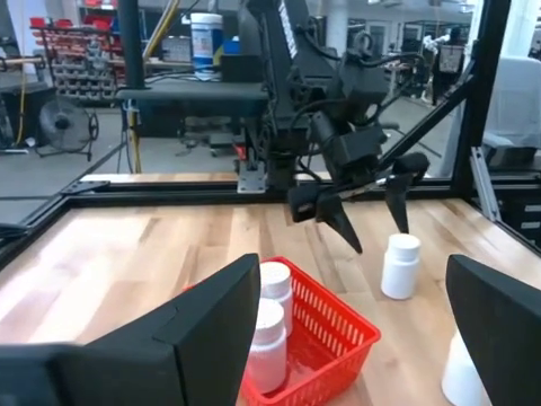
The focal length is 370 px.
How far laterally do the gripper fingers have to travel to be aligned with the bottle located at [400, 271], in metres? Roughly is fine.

Best guess: 0.08 metres right.

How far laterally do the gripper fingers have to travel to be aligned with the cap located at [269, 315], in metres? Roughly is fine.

Best guess: 0.05 metres left.

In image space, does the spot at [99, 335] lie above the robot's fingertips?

No.

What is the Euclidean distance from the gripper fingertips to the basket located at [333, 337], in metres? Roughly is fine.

Something like 0.25 metres.

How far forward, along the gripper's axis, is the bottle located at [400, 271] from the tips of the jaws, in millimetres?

Around 269 millimetres to go.

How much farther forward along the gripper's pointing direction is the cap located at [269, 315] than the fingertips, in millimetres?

143 millimetres more.

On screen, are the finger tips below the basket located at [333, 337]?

No.

